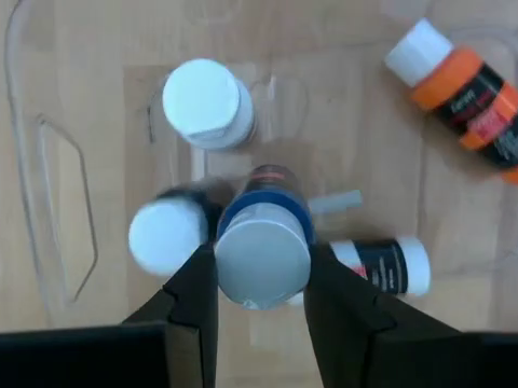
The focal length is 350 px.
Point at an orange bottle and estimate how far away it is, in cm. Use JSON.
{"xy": [461, 91], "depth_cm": 17.1}
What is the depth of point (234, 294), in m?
0.094
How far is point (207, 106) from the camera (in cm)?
12.8
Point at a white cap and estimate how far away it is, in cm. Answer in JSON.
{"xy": [423, 49], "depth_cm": 17.5}
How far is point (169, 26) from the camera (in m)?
0.217
